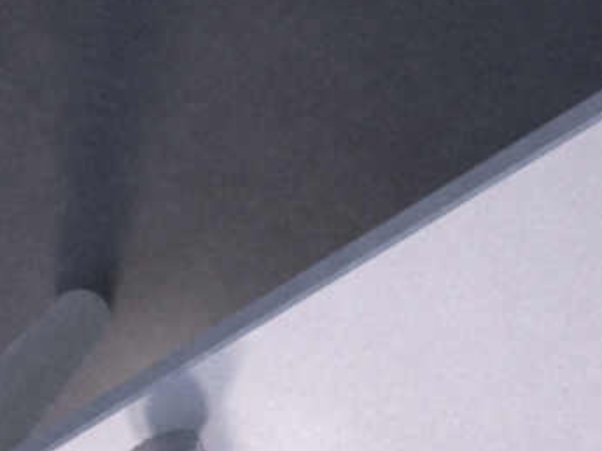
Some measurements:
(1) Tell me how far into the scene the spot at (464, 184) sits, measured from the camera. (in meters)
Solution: ~0.260 m
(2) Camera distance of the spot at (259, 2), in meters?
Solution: ~1.055 m
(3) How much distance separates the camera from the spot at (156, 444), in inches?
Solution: ~10.1 in
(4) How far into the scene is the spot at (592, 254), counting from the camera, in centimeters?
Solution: ~25.1 cm
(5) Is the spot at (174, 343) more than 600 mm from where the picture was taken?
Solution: yes
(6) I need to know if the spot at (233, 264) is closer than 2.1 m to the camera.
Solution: yes
